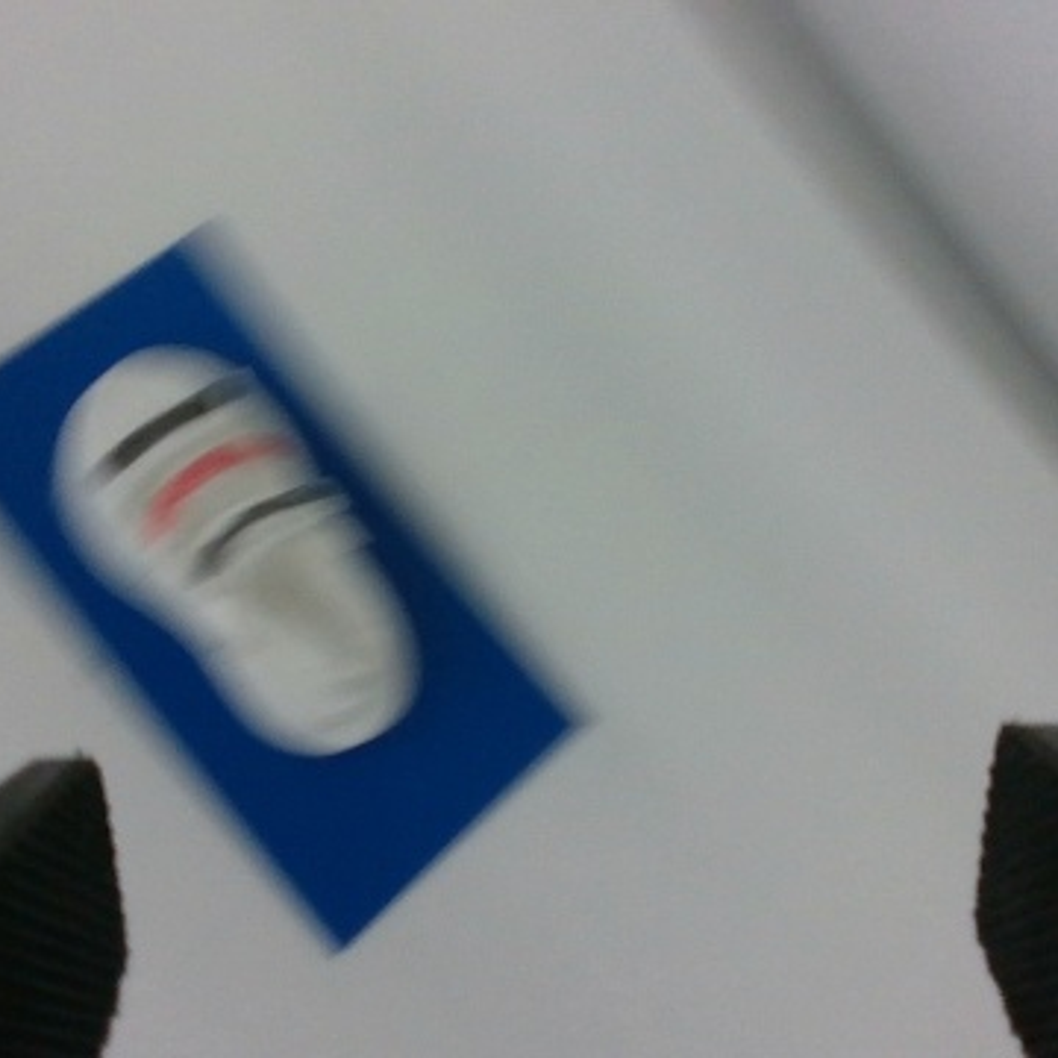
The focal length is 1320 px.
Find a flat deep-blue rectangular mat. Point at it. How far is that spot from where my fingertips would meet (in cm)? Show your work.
Where the fingertips would meet: at (568, 894), depth ≈ 11.9 cm
Flat deep-blue rectangular mat: at (451, 747), depth ≈ 38.5 cm
Forward = object depth - fingertip depth = 38.5 - 11.9 = 26.6 cm
Right of the fingertips ≈ -1.7 cm
Down from the fingertips ≈ 2.9 cm
Distance = sqrt(forward^2 + right^2 + down^2) = sqrt(26.6^2 + (-1.7)^2 + 2.9^2) = 26.8 cm
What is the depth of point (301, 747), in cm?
37.1
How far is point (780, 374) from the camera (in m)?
0.443
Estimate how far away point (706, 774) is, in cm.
40.3
